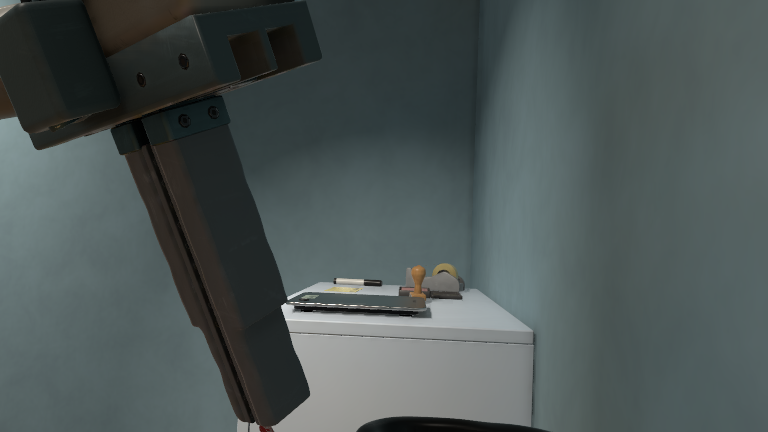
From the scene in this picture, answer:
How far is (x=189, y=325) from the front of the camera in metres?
2.017

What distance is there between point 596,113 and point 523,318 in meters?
0.470

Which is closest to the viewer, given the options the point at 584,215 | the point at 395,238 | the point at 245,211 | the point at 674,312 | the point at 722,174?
the point at 245,211

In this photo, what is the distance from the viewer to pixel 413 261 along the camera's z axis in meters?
1.993

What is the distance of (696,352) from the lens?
0.413m

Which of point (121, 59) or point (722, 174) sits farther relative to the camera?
point (722, 174)

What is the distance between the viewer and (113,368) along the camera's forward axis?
2.023 metres

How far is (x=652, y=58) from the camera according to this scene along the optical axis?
0.510m

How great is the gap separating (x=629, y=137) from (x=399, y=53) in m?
1.547

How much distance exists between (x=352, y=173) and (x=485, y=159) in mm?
508

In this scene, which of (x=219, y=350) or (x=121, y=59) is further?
(x=219, y=350)

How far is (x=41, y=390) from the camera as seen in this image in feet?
6.662

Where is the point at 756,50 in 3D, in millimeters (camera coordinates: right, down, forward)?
(216, -96, 354)

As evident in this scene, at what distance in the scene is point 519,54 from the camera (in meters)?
1.183

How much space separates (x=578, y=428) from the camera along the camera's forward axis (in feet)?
2.245

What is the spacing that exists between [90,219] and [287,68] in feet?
6.806

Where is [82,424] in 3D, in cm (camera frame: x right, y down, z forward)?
(-99.8, 69.0, 202.0)

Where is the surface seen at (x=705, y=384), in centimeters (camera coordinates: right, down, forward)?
(21.0, 11.0, 39.8)

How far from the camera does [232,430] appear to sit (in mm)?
1997

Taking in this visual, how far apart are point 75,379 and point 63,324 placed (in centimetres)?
18.7

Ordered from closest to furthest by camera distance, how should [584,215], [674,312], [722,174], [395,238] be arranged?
1. [722,174]
2. [674,312]
3. [584,215]
4. [395,238]

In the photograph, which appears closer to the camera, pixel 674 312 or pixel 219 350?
pixel 219 350

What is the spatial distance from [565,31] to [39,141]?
720 millimetres
